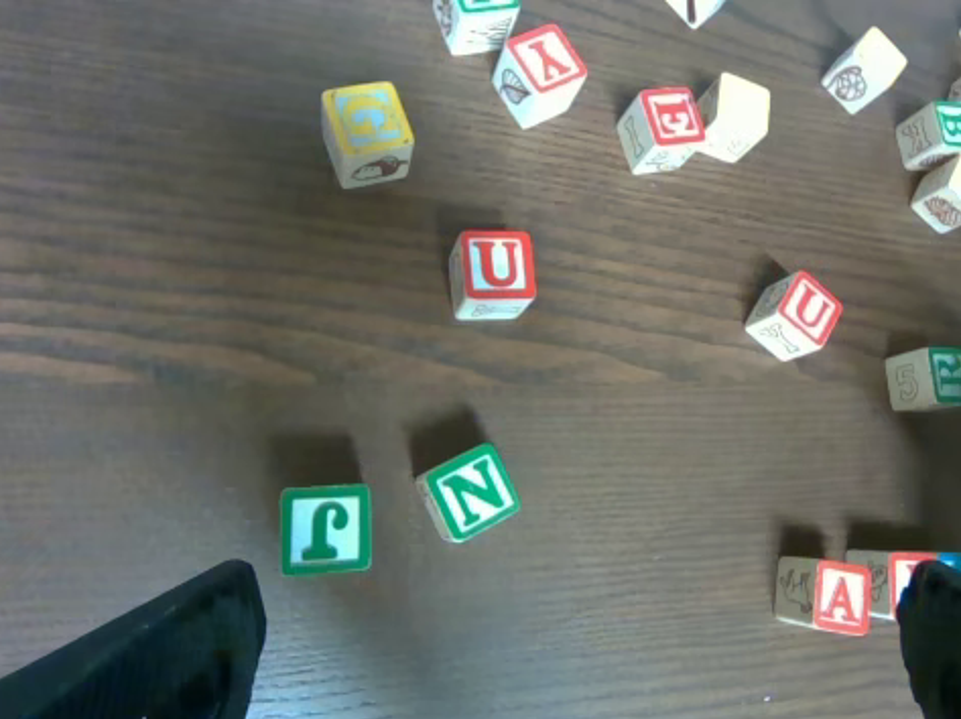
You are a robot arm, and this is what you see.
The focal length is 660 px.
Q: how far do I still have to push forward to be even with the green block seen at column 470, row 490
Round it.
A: Roughly 14 cm ahead of the tips.
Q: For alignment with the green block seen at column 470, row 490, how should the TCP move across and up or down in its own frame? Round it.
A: To center the green block seen at column 470, row 490 on the tool axis, the gripper moves 4 cm left and 8 cm down.
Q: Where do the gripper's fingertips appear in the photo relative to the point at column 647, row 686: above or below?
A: In the photo, the gripper's fingertips are above the point at column 647, row 686.
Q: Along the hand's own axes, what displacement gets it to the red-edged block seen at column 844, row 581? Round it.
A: Measured from the fingertips in the gripper's frame, the red-edged block seen at column 844, row 581 lies 12 cm right, 15 cm down and 16 cm forward.
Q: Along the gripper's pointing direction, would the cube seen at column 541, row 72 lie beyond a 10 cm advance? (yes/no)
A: yes
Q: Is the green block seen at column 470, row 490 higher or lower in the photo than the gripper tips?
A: The green block seen at column 470, row 490 is higher in the photo.
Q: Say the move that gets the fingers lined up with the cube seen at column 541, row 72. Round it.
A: Needs 2 cm left and 6 cm up to point at the cube seen at column 541, row 72.
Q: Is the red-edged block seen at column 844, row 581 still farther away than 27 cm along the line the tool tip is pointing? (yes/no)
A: no
